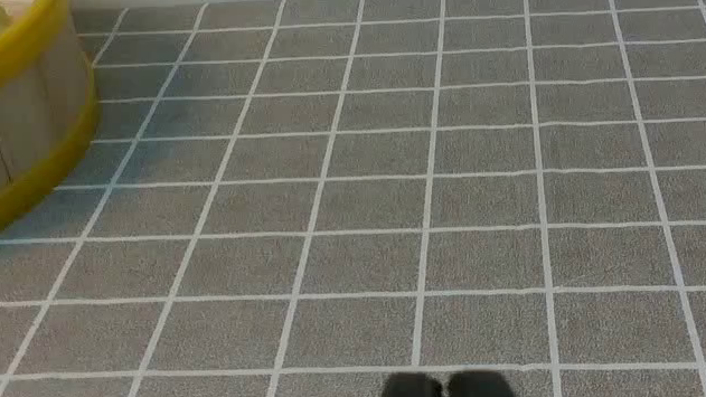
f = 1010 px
(1) How far back from the lens is the spot at pixel <323, 377>? Reply in plain English.
Solution: That's 351 millimetres.
(2) How far back from the lens is the spot at pixel <26, 25>? Reply in plain English.
Solution: That's 444 millimetres.
(3) How far back from the lens is the spot at pixel <101, 202>? Reply in plain English.
Solution: That's 459 millimetres.
(4) How far back from the lens is the spot at pixel <45, 43>? Reply in plain English.
Solution: That's 457 millimetres.
(5) How far back from the lens is the spot at pixel <696, 223>? Reply in plain English.
Solution: That's 397 millimetres.
